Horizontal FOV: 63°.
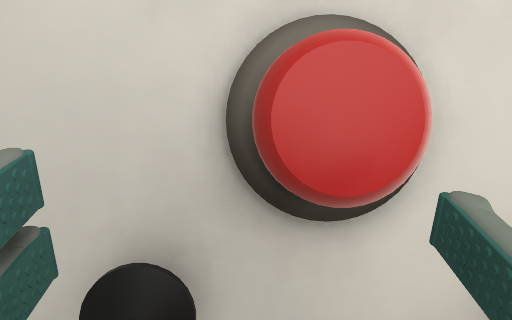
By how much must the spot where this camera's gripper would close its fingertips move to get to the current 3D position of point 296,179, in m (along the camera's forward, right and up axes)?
(0.065, 0.023, 0.008)

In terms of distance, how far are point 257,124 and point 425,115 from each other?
0.079m

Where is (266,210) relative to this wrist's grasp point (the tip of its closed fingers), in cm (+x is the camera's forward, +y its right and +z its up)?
(11.5, 1.0, -1.2)

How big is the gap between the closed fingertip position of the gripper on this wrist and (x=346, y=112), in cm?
8.4

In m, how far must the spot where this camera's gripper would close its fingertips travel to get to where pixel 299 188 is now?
0.072

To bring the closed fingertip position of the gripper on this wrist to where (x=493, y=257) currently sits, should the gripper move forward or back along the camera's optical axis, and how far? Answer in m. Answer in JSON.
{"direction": "back", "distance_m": 0.029}

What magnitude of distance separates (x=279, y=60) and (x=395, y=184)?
8.1 centimetres

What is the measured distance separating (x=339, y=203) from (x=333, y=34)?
8.0cm

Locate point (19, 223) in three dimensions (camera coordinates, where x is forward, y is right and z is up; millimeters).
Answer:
(114, -64, -17)

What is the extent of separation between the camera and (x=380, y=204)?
0.790 ft

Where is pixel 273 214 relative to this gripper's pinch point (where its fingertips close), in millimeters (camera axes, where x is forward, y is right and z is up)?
(116, 14, -15)

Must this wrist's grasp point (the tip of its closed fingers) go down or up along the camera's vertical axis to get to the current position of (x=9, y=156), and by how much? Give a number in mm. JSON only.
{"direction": "up", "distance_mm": 18}

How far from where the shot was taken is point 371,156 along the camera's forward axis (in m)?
0.194

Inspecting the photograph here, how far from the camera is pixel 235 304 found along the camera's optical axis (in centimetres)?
25.1

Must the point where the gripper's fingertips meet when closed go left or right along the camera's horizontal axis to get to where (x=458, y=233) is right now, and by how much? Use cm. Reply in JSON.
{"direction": "right", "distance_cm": 6.1}

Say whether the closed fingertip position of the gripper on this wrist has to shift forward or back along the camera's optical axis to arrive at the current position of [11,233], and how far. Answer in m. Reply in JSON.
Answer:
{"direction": "back", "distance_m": 0.022}

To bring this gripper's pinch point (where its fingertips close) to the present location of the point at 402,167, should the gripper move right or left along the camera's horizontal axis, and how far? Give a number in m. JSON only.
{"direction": "right", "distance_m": 0.073}

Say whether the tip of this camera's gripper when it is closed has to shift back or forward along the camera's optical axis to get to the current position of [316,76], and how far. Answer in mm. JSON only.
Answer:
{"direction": "forward", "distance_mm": 59}

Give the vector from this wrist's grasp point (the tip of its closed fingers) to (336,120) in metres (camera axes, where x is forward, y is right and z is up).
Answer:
(0.060, 0.041, 0.035)

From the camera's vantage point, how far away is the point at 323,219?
0.788ft
